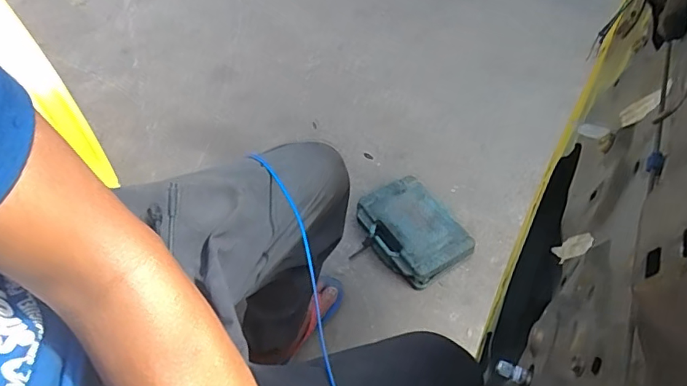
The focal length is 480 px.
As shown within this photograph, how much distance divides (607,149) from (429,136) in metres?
1.001

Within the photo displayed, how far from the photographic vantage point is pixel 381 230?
42.24 inches

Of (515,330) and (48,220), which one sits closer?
(48,220)

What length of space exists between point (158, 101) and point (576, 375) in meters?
1.283

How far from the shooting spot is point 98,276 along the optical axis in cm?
26.9

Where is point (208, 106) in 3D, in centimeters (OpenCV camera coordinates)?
(-37.8, -24.1, 134.2)

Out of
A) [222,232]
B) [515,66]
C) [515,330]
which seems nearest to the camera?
[222,232]

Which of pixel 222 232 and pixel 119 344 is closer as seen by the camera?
pixel 119 344

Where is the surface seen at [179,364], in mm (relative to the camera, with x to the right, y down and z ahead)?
(-98, 102, 288)

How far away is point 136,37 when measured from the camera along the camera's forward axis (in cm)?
153.0

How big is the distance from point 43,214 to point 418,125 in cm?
128.9

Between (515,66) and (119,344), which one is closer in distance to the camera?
(119,344)

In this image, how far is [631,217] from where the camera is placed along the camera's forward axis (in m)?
0.368

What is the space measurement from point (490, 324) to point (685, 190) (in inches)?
18.08

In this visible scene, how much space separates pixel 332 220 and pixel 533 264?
0.275 metres

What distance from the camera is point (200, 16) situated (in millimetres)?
1640

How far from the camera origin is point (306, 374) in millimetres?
450

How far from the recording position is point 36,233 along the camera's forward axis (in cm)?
24.8

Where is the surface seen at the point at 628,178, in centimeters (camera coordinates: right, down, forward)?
(23.5, -1.2, 39.6)

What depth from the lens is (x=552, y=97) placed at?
1.379m

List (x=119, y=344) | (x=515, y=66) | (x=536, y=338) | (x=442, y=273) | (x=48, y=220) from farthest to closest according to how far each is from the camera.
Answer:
1. (x=515, y=66)
2. (x=442, y=273)
3. (x=536, y=338)
4. (x=119, y=344)
5. (x=48, y=220)

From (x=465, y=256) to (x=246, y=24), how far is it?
108.8 centimetres

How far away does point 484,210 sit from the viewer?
1178 mm
